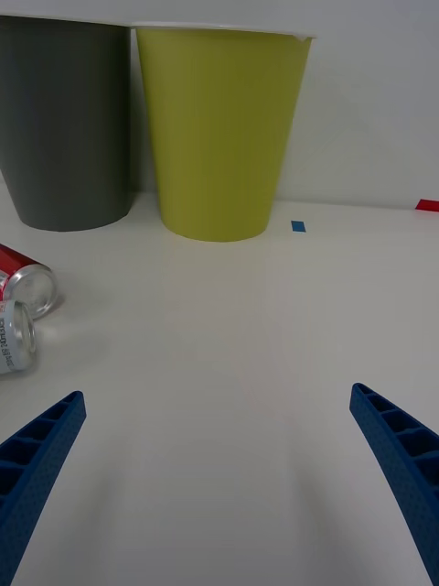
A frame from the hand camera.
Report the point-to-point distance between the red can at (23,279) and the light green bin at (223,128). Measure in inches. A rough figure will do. roughly 10 inches
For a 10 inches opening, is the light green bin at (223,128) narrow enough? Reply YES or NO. YES
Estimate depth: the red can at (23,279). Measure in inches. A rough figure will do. roughly 12 inches
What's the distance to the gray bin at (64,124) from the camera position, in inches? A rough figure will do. roughly 15 inches
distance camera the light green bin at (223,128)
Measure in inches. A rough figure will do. roughly 15 inches
